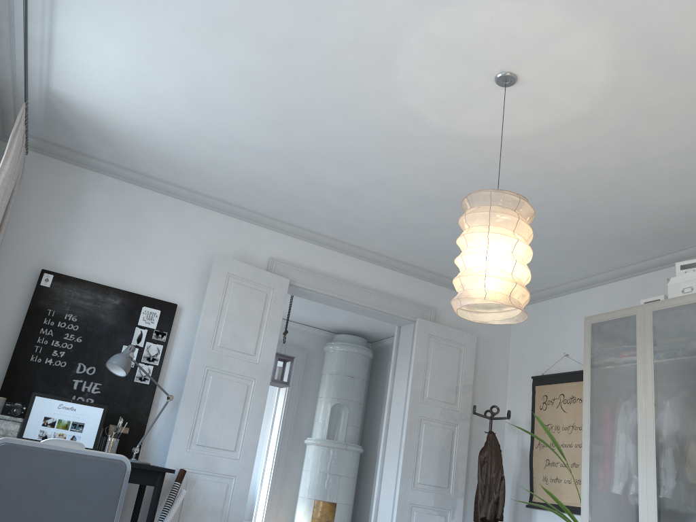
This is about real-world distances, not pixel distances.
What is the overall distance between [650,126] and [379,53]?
1.48 metres

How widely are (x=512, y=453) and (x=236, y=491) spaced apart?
2595mm

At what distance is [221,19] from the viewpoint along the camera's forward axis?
290 cm

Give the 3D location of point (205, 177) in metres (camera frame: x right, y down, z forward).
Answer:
(-1.07, -0.71, 4.52)

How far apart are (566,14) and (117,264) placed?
340 centimetres

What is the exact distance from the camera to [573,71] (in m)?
2.88

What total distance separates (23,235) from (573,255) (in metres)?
4.13

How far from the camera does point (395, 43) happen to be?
288cm

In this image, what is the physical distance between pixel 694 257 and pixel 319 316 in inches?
175

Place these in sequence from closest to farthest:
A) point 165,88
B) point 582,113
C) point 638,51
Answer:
point 638,51, point 582,113, point 165,88

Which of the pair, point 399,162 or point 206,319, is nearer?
point 399,162

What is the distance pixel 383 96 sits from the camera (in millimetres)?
3276

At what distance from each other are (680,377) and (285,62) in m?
5.33

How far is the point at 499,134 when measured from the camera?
3451mm

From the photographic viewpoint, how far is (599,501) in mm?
6049

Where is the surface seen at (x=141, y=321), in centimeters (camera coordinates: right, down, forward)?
(-150, 36, 438)

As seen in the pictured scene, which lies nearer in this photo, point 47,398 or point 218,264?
point 47,398

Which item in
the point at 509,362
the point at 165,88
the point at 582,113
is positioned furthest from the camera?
the point at 509,362

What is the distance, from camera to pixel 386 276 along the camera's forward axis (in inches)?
217

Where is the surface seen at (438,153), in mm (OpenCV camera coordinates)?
(557, -735, 3728)

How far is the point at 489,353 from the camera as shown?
5849 millimetres

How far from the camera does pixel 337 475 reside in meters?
7.38

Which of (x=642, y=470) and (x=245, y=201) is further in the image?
(x=245, y=201)
